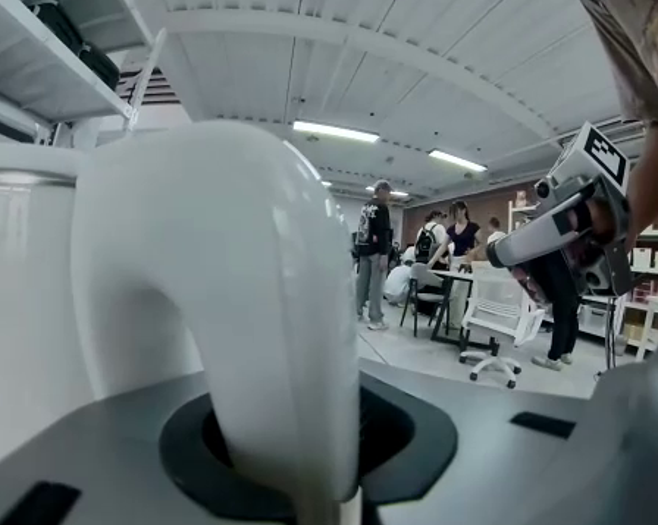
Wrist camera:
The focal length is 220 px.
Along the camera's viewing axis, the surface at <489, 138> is 294.8 centimetres out.
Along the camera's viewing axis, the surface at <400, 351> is 223.9 centimetres out.
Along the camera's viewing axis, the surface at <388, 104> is 259.2 centimetres out.
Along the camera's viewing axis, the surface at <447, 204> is 500.5 centimetres out.
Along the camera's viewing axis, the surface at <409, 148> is 374.1 centimetres out.
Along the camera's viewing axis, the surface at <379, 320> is 290.0 centimetres out.
